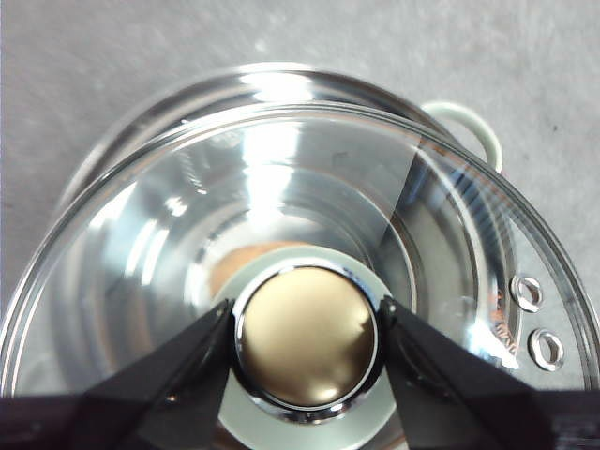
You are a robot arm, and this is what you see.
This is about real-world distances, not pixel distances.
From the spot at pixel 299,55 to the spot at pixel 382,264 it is 10.3 inches.
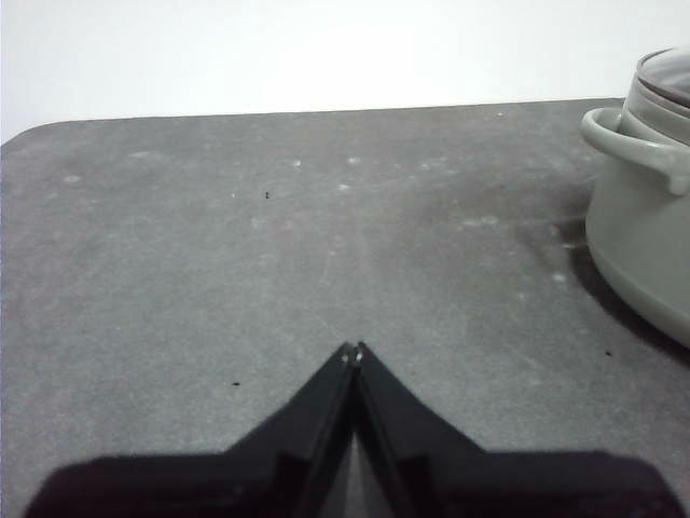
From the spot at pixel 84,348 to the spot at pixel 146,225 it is 6.3 inches.
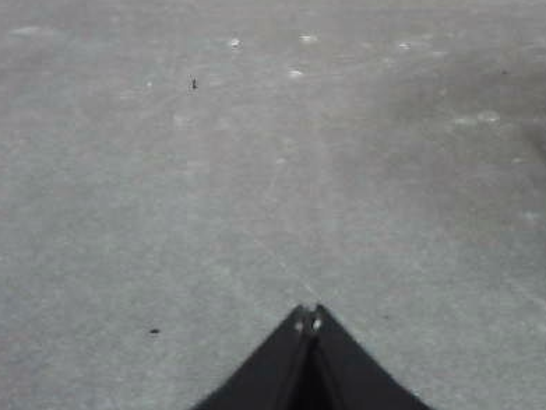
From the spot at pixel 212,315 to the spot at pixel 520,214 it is 6.7 inches.
